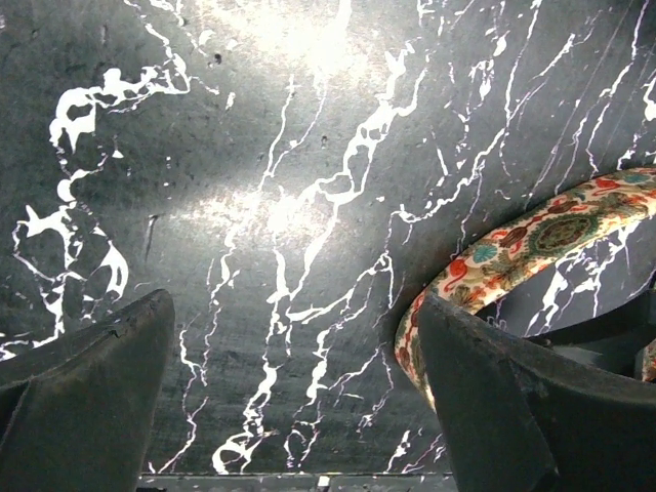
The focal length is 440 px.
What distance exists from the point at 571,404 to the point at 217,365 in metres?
0.219

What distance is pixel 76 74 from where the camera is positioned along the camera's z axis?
0.579ft

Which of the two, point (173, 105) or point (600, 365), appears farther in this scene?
point (600, 365)

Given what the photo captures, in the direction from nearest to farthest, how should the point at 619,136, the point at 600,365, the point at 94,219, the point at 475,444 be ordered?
the point at 475,444 → the point at 94,219 → the point at 600,365 → the point at 619,136

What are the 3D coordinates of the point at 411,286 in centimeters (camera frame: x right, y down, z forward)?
(5.2, 2.6, 28.4)

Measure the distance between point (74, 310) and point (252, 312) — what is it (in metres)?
0.092

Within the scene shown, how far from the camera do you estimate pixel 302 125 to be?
21.9cm

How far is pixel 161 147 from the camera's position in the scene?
0.655 ft

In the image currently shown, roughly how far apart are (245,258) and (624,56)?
0.830 ft

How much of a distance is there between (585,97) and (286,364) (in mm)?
243

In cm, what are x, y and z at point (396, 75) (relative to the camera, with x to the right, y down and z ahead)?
(3.4, -8.6, 22.6)

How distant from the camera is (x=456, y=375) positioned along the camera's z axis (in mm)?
115

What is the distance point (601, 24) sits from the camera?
257 millimetres

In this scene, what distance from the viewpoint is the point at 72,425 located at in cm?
8.1

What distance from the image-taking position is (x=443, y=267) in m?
0.287

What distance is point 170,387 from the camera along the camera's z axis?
0.251 meters

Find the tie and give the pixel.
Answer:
[572, 221]
